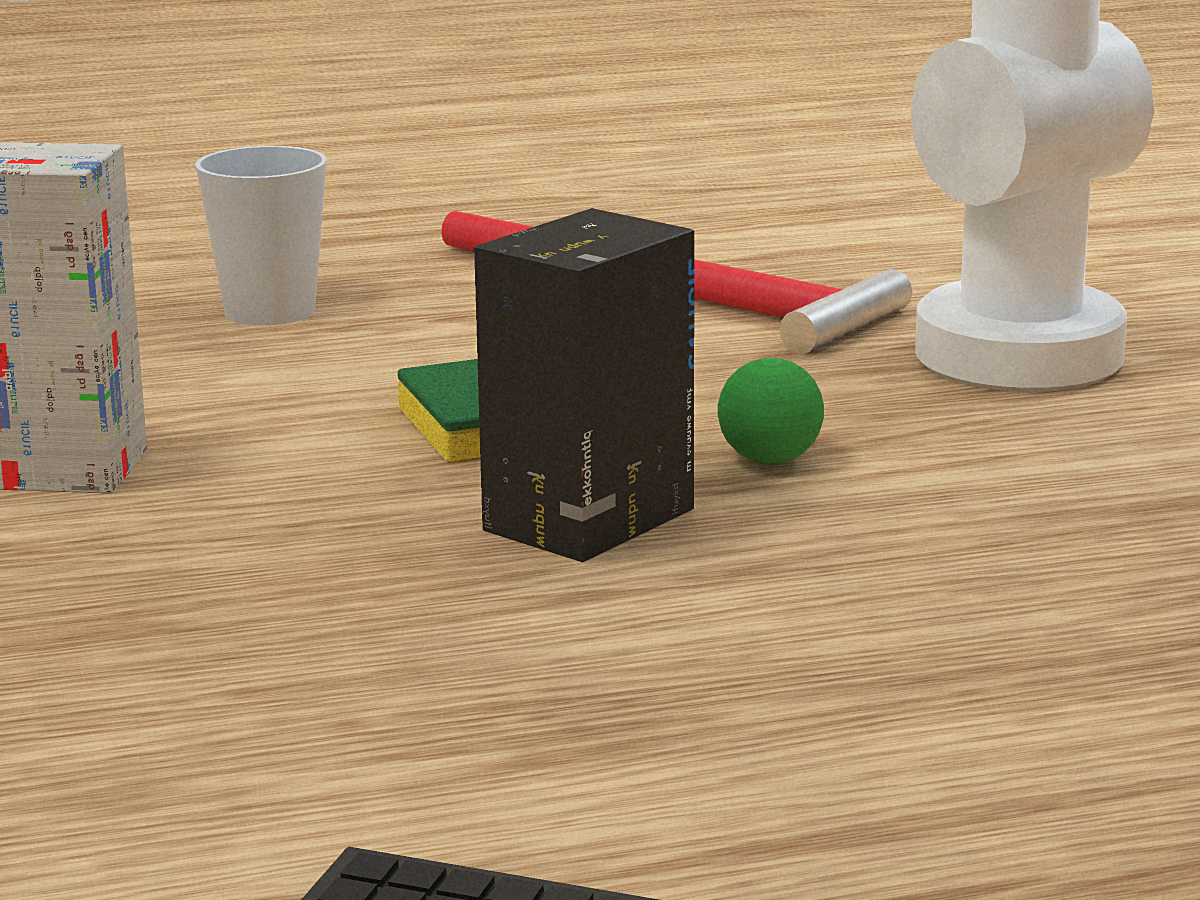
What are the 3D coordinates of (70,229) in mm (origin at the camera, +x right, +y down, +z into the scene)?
(-267, -111, 1263)

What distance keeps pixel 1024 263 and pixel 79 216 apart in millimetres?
538

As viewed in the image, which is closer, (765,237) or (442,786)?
(442,786)

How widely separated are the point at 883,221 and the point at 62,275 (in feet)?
2.324

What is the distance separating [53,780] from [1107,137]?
2.373 ft

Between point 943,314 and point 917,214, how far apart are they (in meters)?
0.351

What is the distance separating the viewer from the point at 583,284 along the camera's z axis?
1.172 meters

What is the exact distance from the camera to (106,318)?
50.84 inches

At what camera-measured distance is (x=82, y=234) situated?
126.3 cm

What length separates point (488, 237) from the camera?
1704mm

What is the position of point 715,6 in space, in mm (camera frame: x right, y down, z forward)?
(118, -453, 2563)

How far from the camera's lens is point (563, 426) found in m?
1.202

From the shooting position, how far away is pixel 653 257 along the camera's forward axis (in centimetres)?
121.0

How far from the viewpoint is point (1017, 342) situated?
1.433 m

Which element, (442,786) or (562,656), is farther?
(562,656)

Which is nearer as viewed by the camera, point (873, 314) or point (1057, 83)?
point (1057, 83)

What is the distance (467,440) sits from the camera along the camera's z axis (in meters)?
1.346

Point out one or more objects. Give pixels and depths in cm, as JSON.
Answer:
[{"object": "cup", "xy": [265, 229], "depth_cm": 155.0}]
